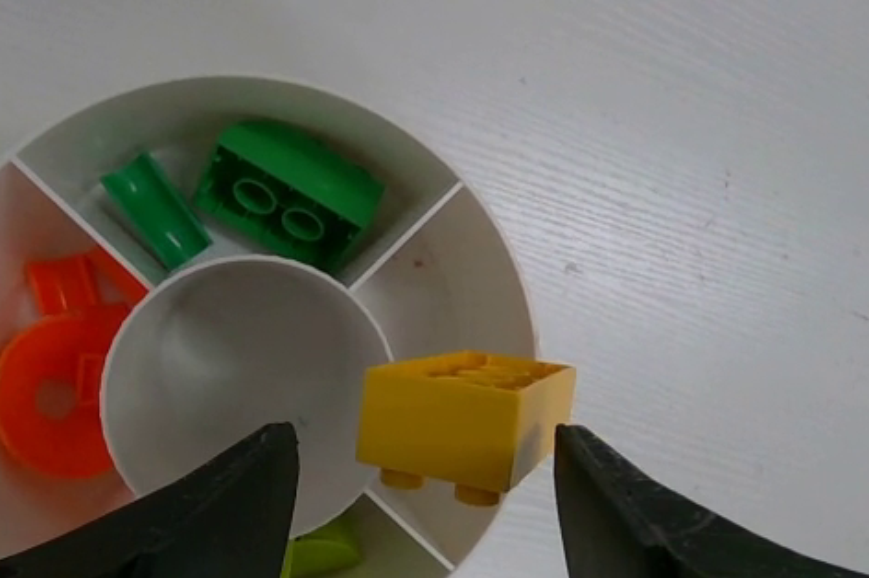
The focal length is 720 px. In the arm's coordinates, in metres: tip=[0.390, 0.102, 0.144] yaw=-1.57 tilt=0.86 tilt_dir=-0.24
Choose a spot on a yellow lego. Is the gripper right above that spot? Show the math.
Yellow lego: at (463, 418)
Where the gripper would land: (420, 438)
Gap right in the image: about 0.005 m
Gap up in the image: about 0.006 m
Image right, in the arm's axes = (cos(yaw), sin(yaw)) = (cos(-1.57), sin(-1.57)) = (0.001, -1.000)
Image up, in the arm's axes = (-sin(yaw), cos(yaw)) = (1.000, 0.001)
Move = gap right * image right + gap up * image up = 0.005 * (0.001, -1.000) + 0.006 * (1.000, 0.001) = (0.006, -0.005) m
Goal = tip + move = (0.390, 0.102) + (0.006, -0.005) = (0.396, 0.097) m
Length of the move = sqrt(0.006^2 + (-0.005)^2) = 0.008 m
Lined up (within 0.02 m)? 0.008 < 0.02, so yes
